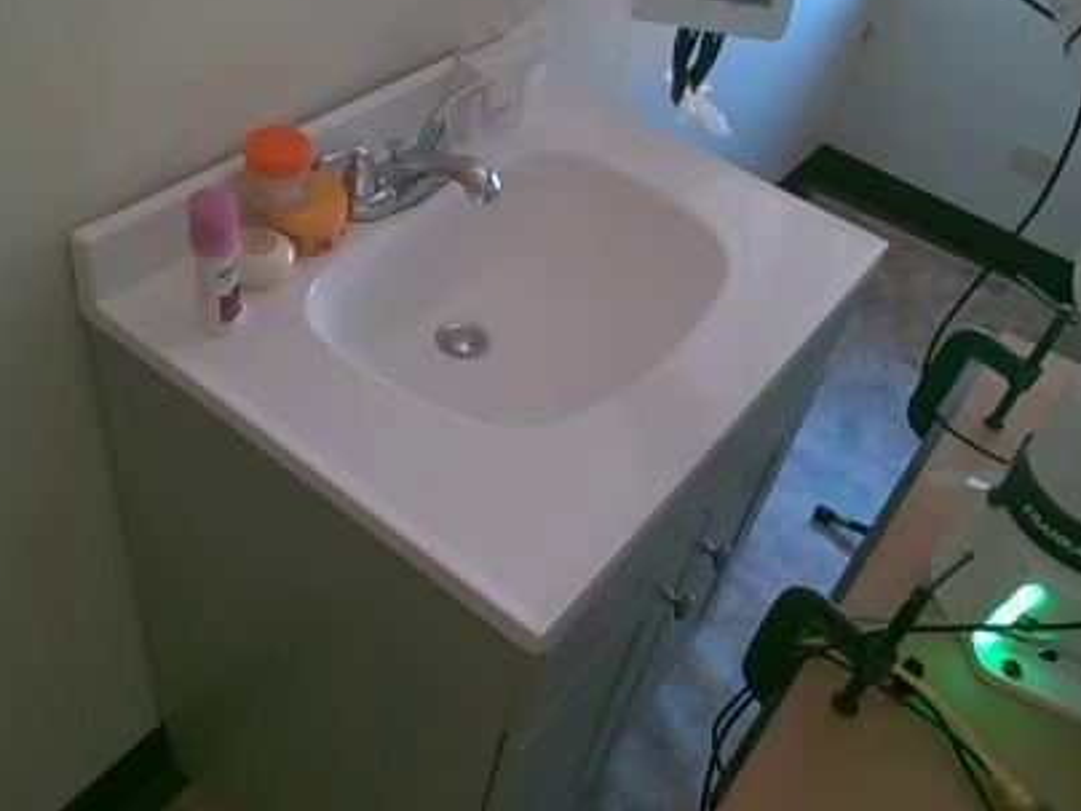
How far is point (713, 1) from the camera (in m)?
1.24
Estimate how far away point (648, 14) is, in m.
1.23
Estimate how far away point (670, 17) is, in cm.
123.9
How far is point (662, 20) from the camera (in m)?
1.24
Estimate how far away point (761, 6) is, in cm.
124.6
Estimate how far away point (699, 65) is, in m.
1.29
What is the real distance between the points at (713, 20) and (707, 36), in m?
0.02
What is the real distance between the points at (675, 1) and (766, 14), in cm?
11.5
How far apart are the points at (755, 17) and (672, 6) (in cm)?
10.4
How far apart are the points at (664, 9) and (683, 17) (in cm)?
2.6
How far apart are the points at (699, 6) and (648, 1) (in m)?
0.06
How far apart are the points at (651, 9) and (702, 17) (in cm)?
6.4
